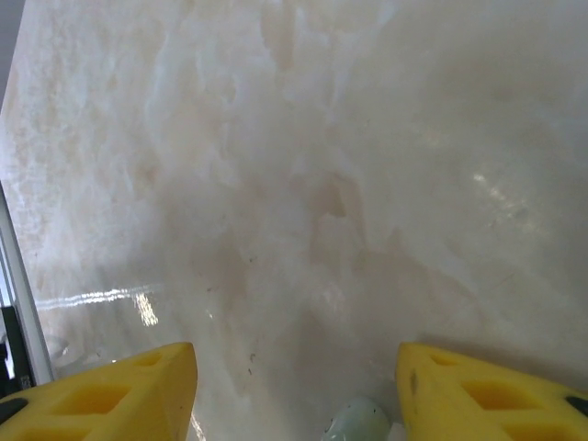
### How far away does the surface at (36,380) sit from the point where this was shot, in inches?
11.8 in

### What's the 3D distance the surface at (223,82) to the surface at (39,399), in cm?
12.4 cm

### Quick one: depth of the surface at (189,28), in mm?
163 mm

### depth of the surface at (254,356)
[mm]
136 mm

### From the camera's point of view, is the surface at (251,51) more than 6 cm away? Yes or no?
yes

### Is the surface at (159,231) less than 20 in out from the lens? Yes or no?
yes

